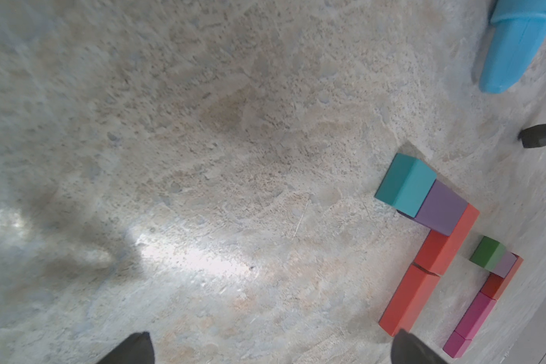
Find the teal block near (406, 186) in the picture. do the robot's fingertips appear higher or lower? Lower.
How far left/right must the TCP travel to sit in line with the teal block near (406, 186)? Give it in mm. Right 79 millimetres.
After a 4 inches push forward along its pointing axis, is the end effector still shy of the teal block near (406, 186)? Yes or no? No.
